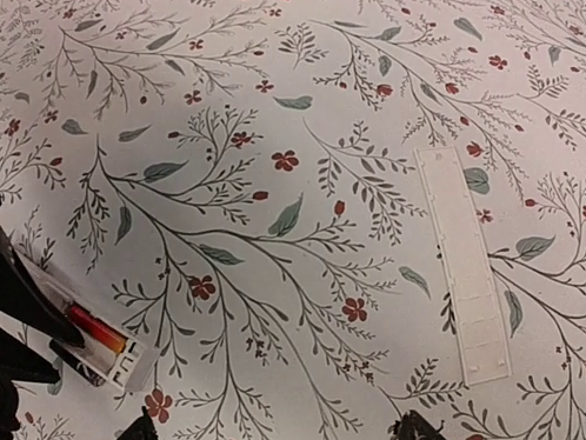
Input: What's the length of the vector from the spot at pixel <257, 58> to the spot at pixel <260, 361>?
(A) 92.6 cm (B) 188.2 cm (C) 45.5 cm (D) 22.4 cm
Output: (D)
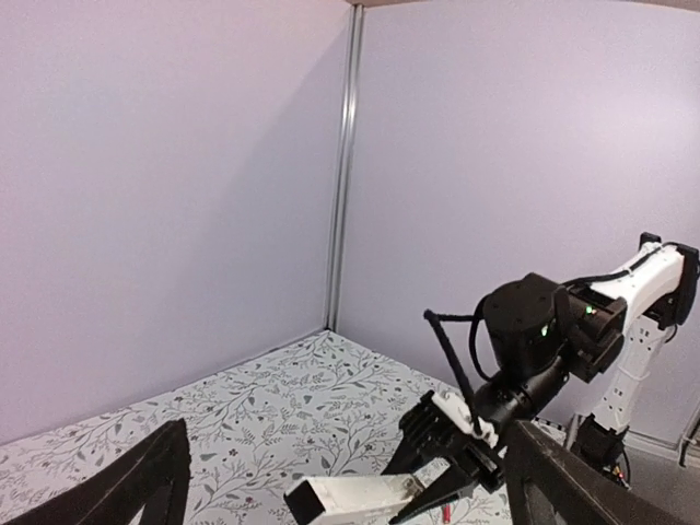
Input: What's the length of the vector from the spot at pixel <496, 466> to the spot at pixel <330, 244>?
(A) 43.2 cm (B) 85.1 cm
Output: (B)
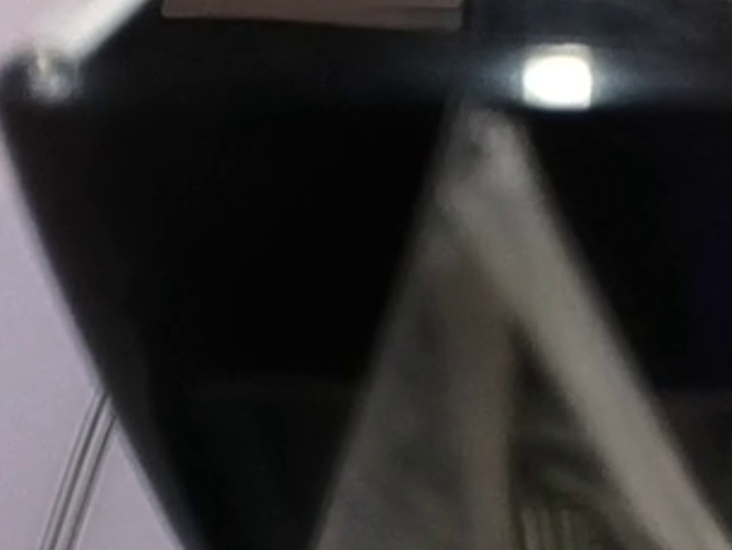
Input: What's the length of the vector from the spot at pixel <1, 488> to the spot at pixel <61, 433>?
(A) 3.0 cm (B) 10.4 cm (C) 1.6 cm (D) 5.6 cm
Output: (B)
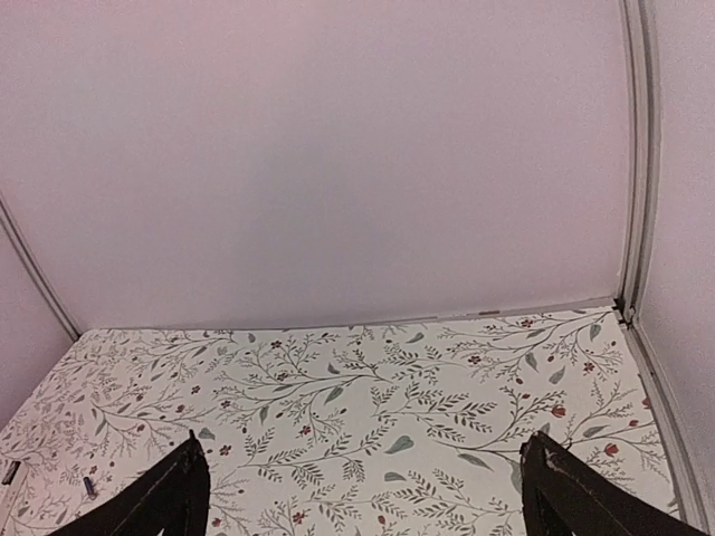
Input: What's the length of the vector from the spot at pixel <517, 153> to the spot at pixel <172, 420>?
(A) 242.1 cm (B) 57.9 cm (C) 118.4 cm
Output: (B)
